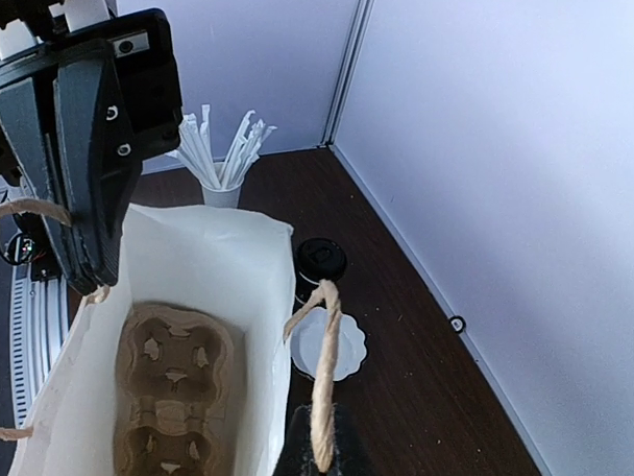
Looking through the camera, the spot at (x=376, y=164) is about 86.3 cm away.
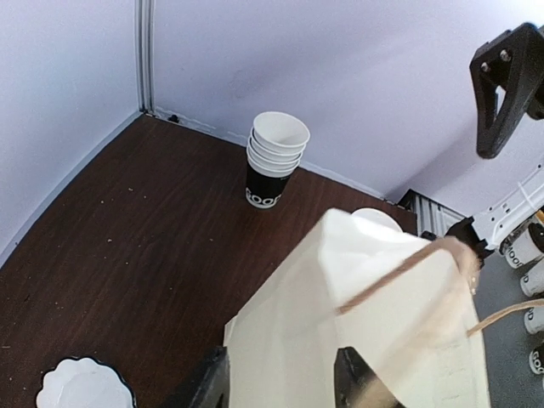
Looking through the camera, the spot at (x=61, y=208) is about 41.9 cm away.
